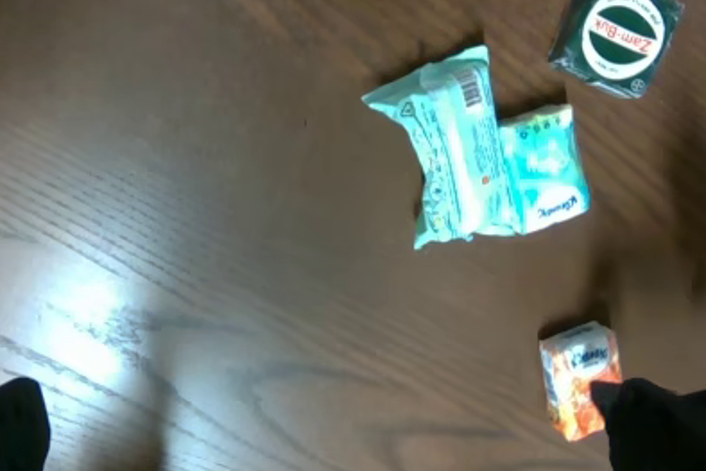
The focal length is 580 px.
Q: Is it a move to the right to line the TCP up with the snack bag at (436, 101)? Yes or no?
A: Yes.
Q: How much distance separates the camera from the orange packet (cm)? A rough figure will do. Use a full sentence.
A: Seen from the camera, the orange packet lies at a depth of 41 centimeters.
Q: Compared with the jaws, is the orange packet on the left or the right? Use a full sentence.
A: From the hand's current position, the orange packet is to the right.
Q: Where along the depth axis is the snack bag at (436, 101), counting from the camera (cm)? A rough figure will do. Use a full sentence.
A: The z-distance from the camera to the snack bag at (436, 101) is 34 centimeters.
